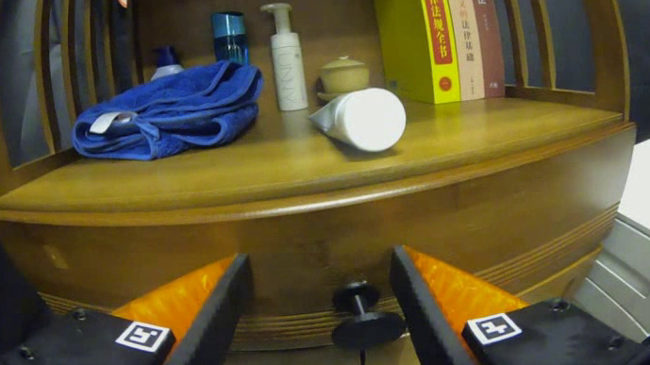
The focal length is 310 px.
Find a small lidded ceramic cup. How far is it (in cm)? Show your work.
Location: (344, 73)
Opposite edges: (320, 83), (368, 67)
Apparent span = sqrt((368 - 320)^2 + (83 - 67)^2) = 51 px
True span: about 7.2 cm
Distance from the camera = focal length * true span / apparent span = 310 * 7.2 / 51 = 43.8 cm
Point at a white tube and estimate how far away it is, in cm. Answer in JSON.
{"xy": [361, 118], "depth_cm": 16.5}
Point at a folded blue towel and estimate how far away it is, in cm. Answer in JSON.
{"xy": [172, 109], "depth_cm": 24.3}
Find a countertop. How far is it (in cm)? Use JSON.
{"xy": [270, 163], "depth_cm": 18.3}
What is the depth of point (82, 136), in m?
0.242
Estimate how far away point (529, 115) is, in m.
0.218
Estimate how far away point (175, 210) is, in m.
0.142
